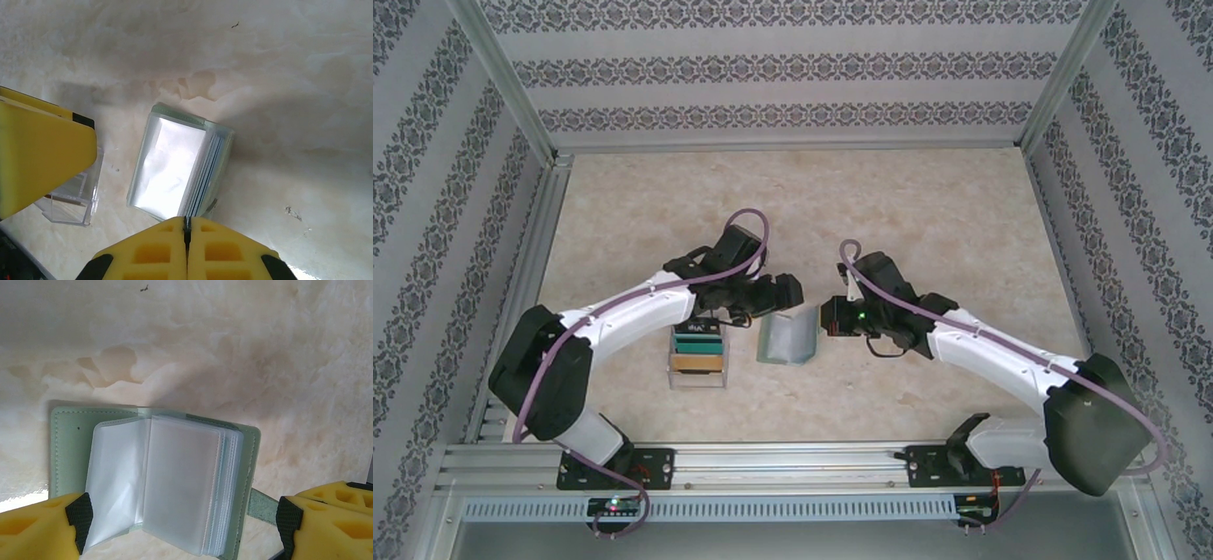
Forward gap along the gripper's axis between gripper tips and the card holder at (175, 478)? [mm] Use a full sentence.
The remaining forward travel before the fingers are even with the card holder at (175, 478) is 58mm.
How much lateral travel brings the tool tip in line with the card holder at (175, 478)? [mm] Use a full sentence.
The TCP must translate sideways to align with the card holder at (175, 478), by 7mm to the left.
